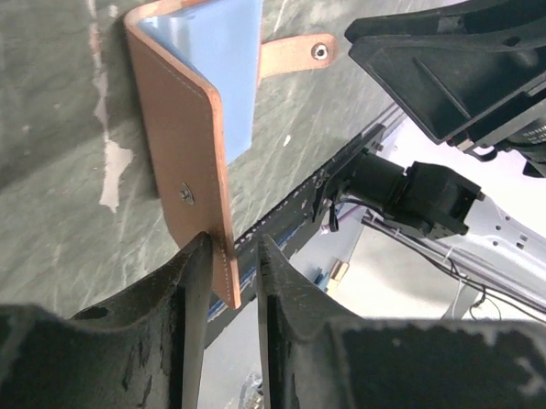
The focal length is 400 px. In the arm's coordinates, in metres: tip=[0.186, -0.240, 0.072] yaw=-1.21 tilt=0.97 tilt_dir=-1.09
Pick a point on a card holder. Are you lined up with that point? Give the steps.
Card holder: at (182, 99)
Where the gripper would land if it went straight down: (191, 213)
Offset right in the picture ≈ 0.006 m, after correcting for the viewing angle (in raw pixels, the point is left of the landing spot)
Offset up in the picture ≈ 0.048 m
Picture right, in the arm's axes = (cos(yaw), sin(yaw)) = (cos(-1.21), sin(-1.21)) = (0.353, -0.936)
Picture up, in the arm's axes = (-sin(yaw), cos(yaw)) = (0.936, 0.353)
Move = offset right × picture right + offset up × picture up = 0.006 × (0.353, -0.936) + 0.048 × (0.936, 0.353) = (0.047, 0.011) m
Goal = tip + move = (0.186, -0.240) + (0.047, 0.011) = (0.233, -0.229) m
Length of the move = √(0.047² + 0.011²) = 0.048 m
Lined up (within 0.02 m)? 0.048 ≥ 0.02, so no
